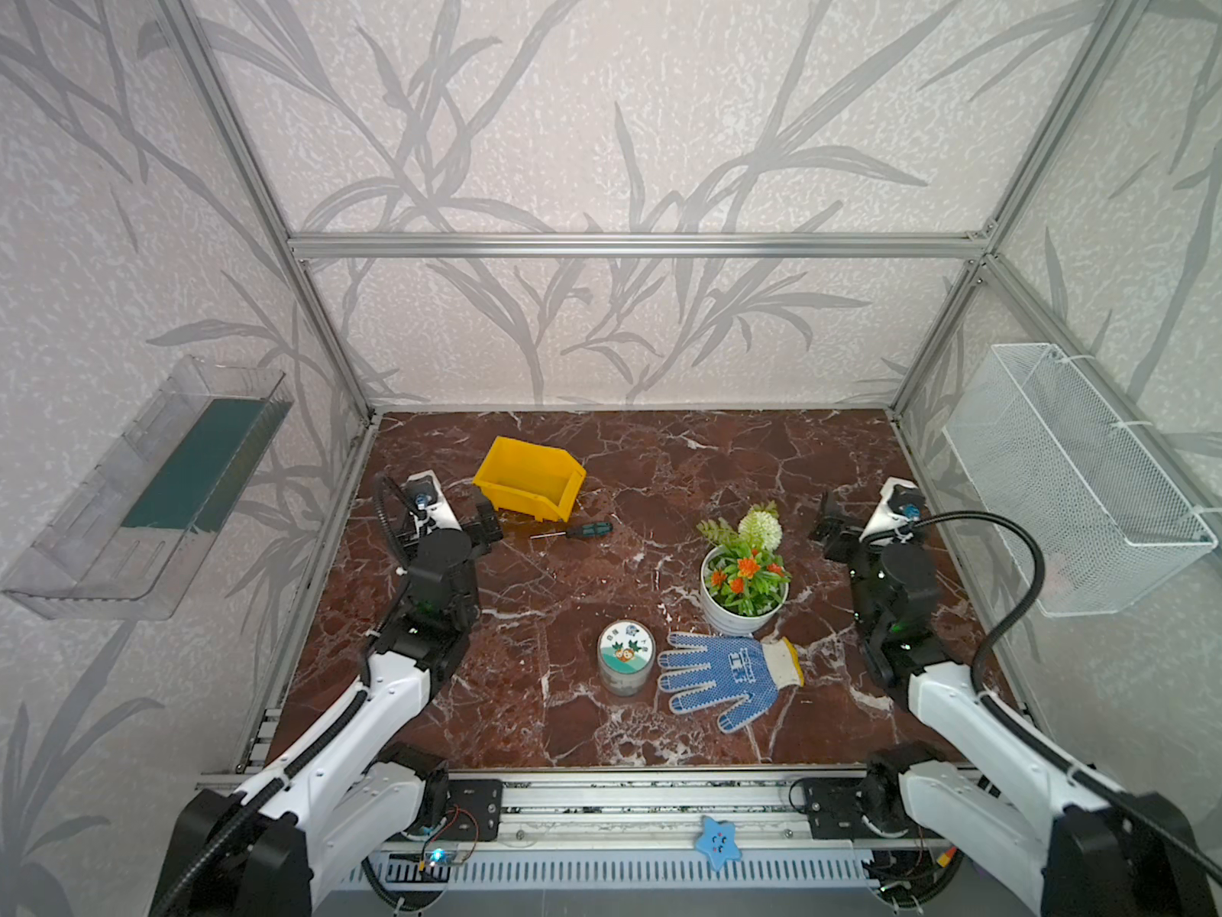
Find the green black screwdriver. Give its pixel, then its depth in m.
(591, 530), 1.016 m
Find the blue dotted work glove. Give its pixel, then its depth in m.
(717, 672), 0.874 m
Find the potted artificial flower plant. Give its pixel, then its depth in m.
(745, 585), 0.775 m
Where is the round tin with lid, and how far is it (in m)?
(626, 648), 0.811 m
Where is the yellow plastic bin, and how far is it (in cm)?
(541, 481), 106.8 cm
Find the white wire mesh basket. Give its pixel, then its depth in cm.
(1104, 528), 62.7 cm
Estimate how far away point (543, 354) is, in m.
1.173
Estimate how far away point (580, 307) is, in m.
1.084
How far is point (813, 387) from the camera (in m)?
1.250
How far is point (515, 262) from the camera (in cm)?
101.8
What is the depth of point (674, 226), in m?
0.962
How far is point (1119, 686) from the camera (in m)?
0.751
